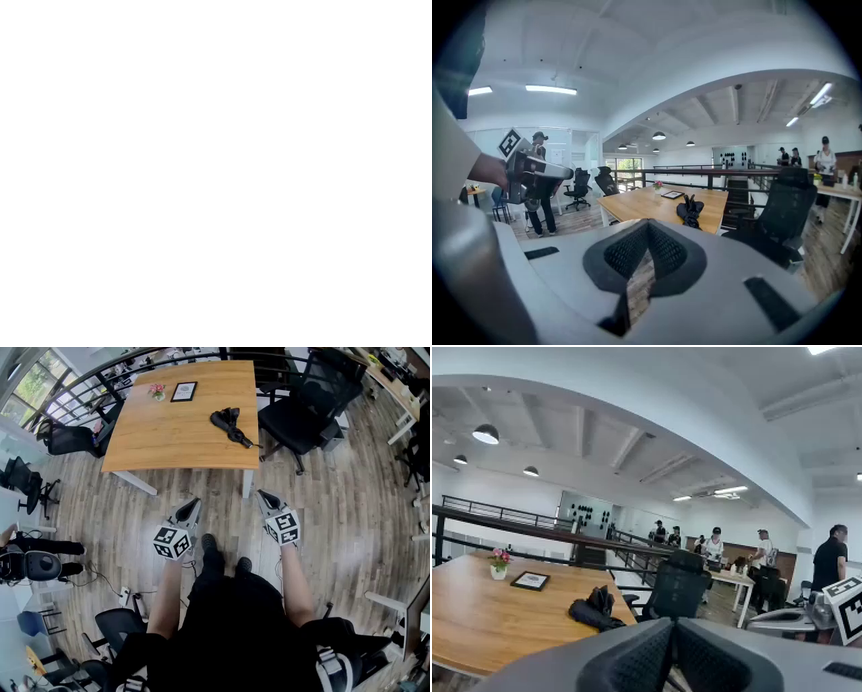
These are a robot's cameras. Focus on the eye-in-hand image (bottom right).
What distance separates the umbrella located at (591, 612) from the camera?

0.53 meters

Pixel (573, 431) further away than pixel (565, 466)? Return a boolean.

false

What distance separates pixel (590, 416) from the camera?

3.83 meters

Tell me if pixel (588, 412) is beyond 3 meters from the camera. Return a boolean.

true

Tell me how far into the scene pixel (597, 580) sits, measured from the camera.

1.03 meters

